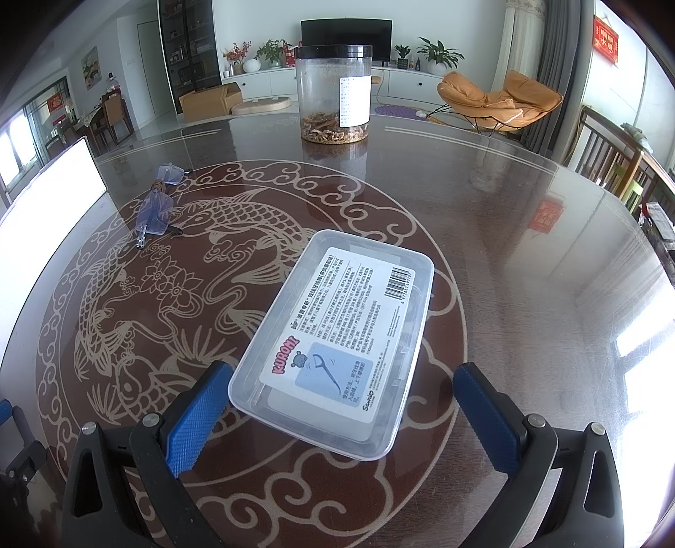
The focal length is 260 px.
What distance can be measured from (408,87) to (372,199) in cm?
254.5

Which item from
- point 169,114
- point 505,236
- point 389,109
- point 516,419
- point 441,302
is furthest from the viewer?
point 169,114

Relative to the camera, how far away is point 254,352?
0.282ft

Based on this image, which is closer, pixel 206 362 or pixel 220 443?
pixel 220 443

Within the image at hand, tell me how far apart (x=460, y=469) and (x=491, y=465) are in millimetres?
16

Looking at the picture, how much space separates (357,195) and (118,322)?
0.659ft

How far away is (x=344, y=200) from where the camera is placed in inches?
7.50

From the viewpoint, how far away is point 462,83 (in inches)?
50.20

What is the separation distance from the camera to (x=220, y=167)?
0.238m

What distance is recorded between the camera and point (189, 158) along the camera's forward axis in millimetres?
265

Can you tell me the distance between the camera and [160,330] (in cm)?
12.4

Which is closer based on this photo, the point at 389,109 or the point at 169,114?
the point at 389,109

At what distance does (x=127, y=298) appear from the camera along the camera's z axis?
13.7 centimetres

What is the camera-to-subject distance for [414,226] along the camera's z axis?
17.4 cm

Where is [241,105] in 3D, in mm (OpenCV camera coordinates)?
(-1044, -1927, 2066)

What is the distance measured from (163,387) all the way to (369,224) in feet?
0.535

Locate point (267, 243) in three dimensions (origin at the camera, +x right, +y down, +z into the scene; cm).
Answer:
(-4.8, -3.0, 16.3)
